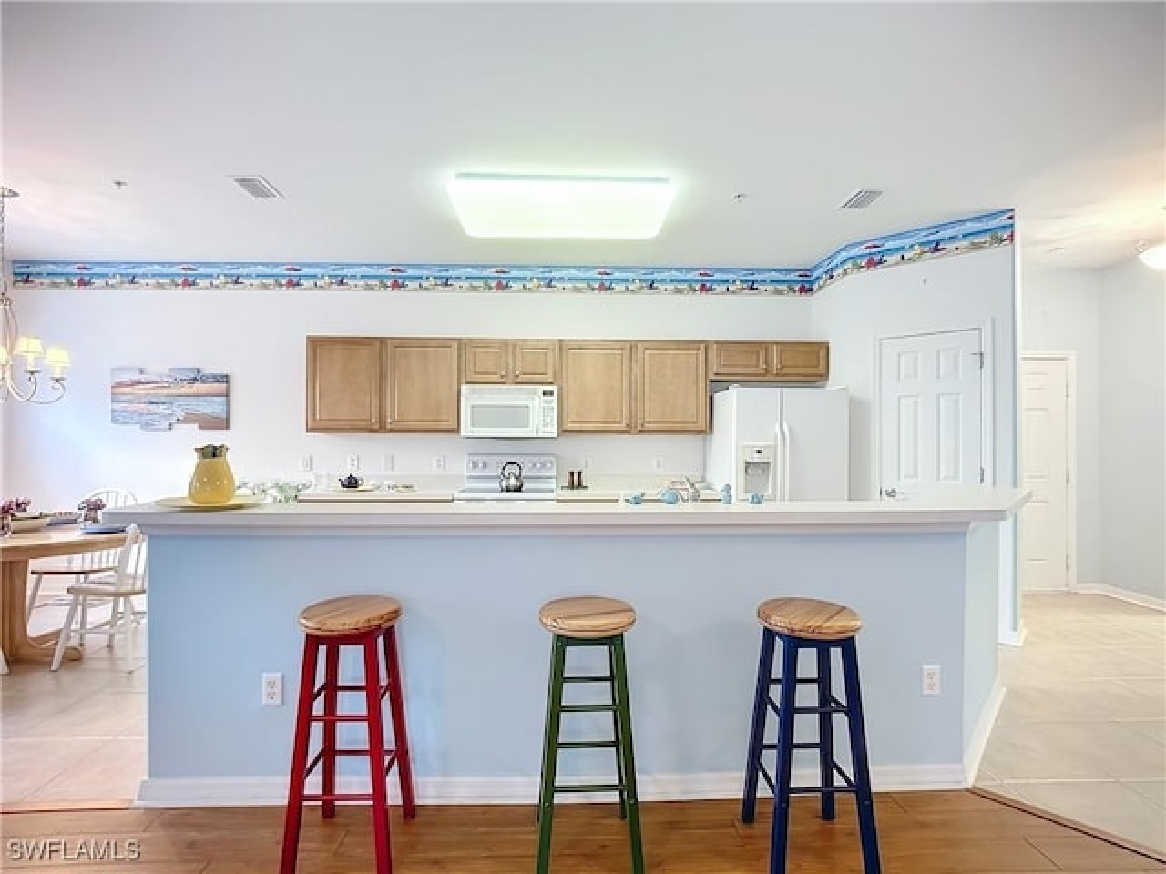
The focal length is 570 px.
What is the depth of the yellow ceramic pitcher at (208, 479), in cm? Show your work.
Opposite edges: (211, 444), (211, 506)
True size ≈ 21.3 cm
Size in pixels = 506 − 444 = 62 px
Depth = focal length × true size ÷ size in pixels = 570 × 21.3 ÷ 62 = 195.8 cm
